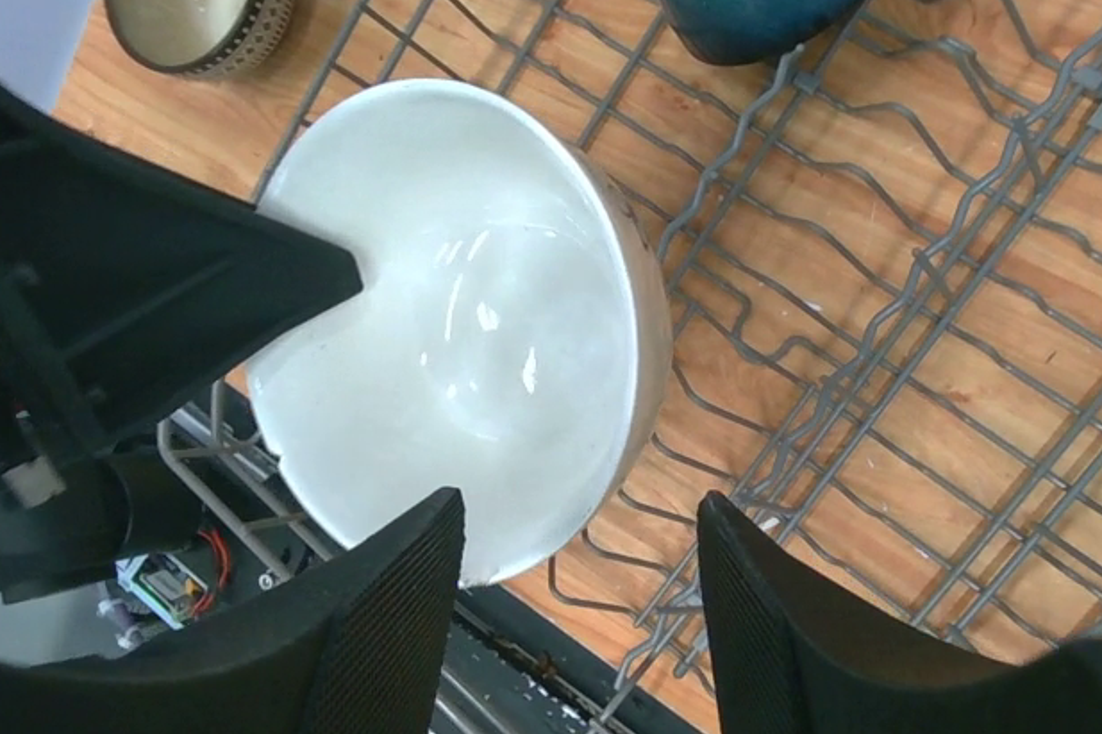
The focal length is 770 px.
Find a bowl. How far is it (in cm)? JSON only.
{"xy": [197, 29], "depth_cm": 41.5}
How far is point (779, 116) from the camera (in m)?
0.364
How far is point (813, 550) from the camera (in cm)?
36.9
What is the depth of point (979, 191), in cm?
34.1
